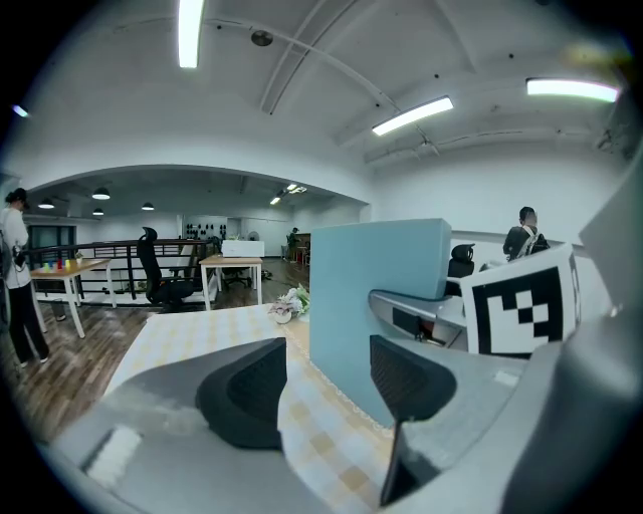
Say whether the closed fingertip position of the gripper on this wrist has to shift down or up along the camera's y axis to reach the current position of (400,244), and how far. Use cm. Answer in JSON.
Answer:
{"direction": "up", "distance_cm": 7.3}

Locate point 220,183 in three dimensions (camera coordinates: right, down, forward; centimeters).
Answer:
(-410.4, -306.0, 475.8)

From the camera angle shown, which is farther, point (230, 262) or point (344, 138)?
point (344, 138)

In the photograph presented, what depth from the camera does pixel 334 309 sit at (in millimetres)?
247

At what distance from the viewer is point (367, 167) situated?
3344mm

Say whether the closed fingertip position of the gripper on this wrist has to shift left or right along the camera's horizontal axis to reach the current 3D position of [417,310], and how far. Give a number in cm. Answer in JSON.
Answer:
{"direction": "right", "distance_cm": 7.2}

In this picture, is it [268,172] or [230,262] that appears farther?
[268,172]

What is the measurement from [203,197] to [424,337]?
6968mm

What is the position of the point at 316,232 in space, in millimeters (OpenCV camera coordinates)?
(-18, -53, 266)

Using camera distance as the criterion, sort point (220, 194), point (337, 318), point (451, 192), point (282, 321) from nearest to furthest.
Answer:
1. point (337, 318)
2. point (282, 321)
3. point (451, 192)
4. point (220, 194)

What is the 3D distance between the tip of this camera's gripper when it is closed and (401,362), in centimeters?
5.4

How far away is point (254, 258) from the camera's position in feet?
6.95

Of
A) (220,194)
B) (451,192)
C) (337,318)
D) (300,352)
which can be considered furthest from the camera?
(220,194)

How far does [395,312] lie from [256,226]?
20.635 feet

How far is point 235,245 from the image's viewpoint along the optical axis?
2.05 meters

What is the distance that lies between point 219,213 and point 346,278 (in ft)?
21.64

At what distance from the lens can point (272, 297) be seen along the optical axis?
2.62 metres

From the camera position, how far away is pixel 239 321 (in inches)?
18.58

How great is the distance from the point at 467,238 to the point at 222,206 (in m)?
7.33

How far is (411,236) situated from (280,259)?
6.28 metres

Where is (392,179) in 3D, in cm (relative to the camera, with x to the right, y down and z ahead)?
(152.4, -194.8, 312.8)

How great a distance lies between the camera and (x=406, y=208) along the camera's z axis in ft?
9.68

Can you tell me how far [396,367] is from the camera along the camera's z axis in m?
0.07

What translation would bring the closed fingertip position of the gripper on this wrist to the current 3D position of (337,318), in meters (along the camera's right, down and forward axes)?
(0.009, 0.041, 0.133)

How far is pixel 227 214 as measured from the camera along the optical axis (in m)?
5.15

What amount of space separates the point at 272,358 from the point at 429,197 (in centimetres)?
345.6

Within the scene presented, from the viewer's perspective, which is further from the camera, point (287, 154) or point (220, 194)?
point (220, 194)
